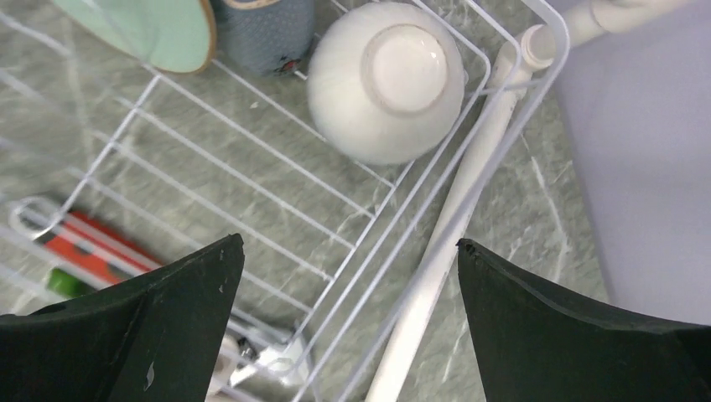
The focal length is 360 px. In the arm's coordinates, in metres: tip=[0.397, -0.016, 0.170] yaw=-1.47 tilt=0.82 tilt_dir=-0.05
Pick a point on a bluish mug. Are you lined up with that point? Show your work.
Bluish mug: pixel (265, 25)
Going straight down, the gripper lands at: (326, 209)
Gap right in the image ≈ -0.037 m
Gap up in the image ≈ 0.108 m
Image right, in the arm's axes = (cos(yaw), sin(yaw)) = (cos(-1.47), sin(-1.47)) = (0.101, -0.995)
Image up, in the arm's axes = (-sin(yaw), cos(yaw)) = (0.995, 0.101)
Move = gap right × image right + gap up × image up = -0.037 × (0.101, -0.995) + 0.108 × (0.995, 0.101) = (0.104, 0.048) m
Goal = tip + move = (0.397, -0.016) + (0.104, 0.048) = (0.501, 0.032) m
Length of the move = √(0.104² + 0.048²) = 0.115 m
Lined up (within 0.02 m)? 0.115 ≥ 0.02, so no
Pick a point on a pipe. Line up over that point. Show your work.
Pipe: pixel (620, 20)
Going straight down, the gripper lands at: (326, 209)
Gap right in the image ≈ 0.162 m
Gap up in the image ≈ 0.117 m
Image right, in the arm's axes = (cos(yaw), sin(yaw)) = (cos(-1.47), sin(-1.47)) = (0.101, -0.995)
Image up, in the arm's axes = (-sin(yaw), cos(yaw)) = (0.995, 0.101)
Move = gap right × image right + gap up × image up = 0.162 × (0.101, -0.995) + 0.117 × (0.995, 0.101) = (0.133, -0.149) m
Goal = tip + move = (0.397, -0.016) + (0.133, -0.149) = (0.530, -0.165) m
Length of the move = √(0.133² + (-0.149)²) = 0.200 m
Lined up to begin with (within 0.02 m)? 0.200 ≥ 0.02, so no
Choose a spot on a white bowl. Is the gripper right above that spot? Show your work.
White bowl: pixel (386, 69)
Going straight down, the gripper lands at: (326, 209)
Gap right in the image ≈ 0.032 m
Gap up in the image ≈ 0.093 m
Image right, in the arm's axes = (cos(yaw), sin(yaw)) = (cos(-1.47), sin(-1.47)) = (0.101, -0.995)
Image up, in the arm's axes = (-sin(yaw), cos(yaw)) = (0.995, 0.101)
Move = gap right × image right + gap up × image up = 0.032 × (0.101, -0.995) + 0.093 × (0.995, 0.101) = (0.096, -0.022) m
Goal = tip + move = (0.397, -0.016) + (0.096, -0.022) = (0.493, -0.038) m
Length of the move = √(0.096² + (-0.022)²) = 0.098 m
Lined up (within 0.02 m)? 0.098 ≥ 0.02, so no
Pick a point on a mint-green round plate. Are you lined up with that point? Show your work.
Mint-green round plate: pixel (161, 31)
Going straight down, the gripper lands at: (326, 209)
Gap right in the image ≈ -0.100 m
Gap up in the image ≈ 0.114 m
Image right, in the arm's axes = (cos(yaw), sin(yaw)) = (cos(-1.47), sin(-1.47)) = (0.101, -0.995)
Image up, in the arm's axes = (-sin(yaw), cos(yaw)) = (0.995, 0.101)
Move = gap right × image right + gap up × image up = -0.100 × (0.101, -0.995) + 0.114 × (0.995, 0.101) = (0.103, 0.111) m
Goal = tip + move = (0.397, -0.016) + (0.103, 0.111) = (0.500, 0.095) m
Length of the move = √(0.103² + 0.111²) = 0.151 m
Lined up (within 0.02 m)? 0.151 ≥ 0.02, so no
